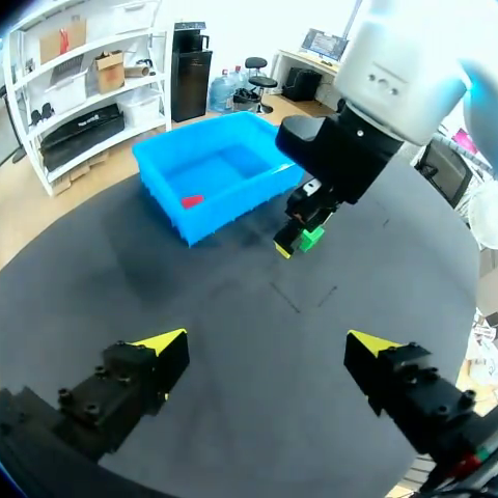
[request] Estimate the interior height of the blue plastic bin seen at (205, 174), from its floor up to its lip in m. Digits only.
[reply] 0.069
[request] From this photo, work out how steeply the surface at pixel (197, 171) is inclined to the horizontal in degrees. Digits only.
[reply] 3
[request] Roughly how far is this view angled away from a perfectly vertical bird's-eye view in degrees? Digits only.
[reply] 32
